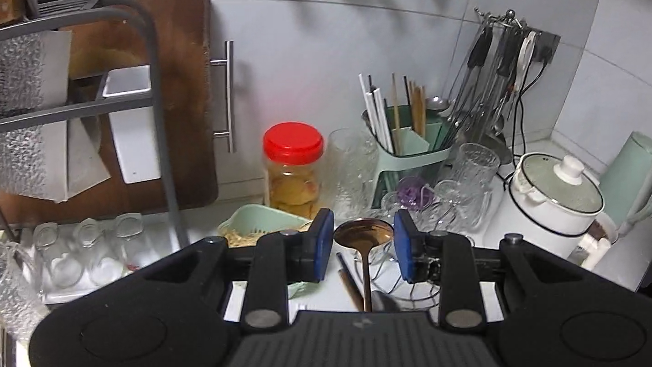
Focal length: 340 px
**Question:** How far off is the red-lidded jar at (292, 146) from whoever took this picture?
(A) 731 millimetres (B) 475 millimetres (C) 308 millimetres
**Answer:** B

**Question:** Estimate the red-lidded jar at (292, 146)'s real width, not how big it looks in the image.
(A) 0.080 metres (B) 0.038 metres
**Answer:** A

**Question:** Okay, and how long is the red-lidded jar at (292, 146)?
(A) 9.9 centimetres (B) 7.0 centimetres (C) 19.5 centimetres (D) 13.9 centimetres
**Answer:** D

